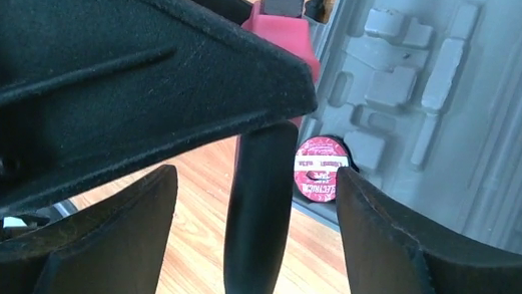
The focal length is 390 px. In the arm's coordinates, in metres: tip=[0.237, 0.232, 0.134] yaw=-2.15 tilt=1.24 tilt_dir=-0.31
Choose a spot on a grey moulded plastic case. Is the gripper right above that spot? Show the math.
Grey moulded plastic case: at (456, 42)
Spot straight below the gripper: (254, 176)
Offset right in the image ~ 0.057 m
Offset up in the image ~ 0.080 m
Image right, in the arm's axes = (cos(yaw), sin(yaw)) = (cos(-2.15), sin(-2.15)) = (-0.547, -0.837)
Image up, in the arm's axes = (-sin(yaw), cos(yaw)) = (0.837, -0.547)
Move = offset right * image right + offset up * image up = 0.057 * (-0.547, -0.837) + 0.080 * (0.837, -0.547) = (0.036, -0.091) m
Goal = tip + move = (0.237, 0.232) + (0.036, -0.091) = (0.273, 0.141) m
Distance to move = sqrt(0.036**2 + (-0.091)**2) = 0.098 m
Lined up (within 0.02 m)? 0.098 >= 0.02, so no
